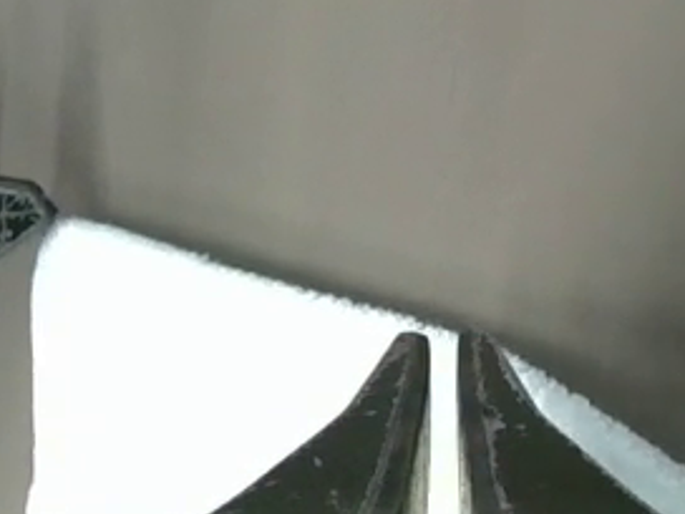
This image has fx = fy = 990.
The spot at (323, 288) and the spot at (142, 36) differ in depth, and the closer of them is the spot at (323, 288).
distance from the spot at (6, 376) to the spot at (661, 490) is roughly 0.273 m
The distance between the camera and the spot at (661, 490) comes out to 0.147 m.
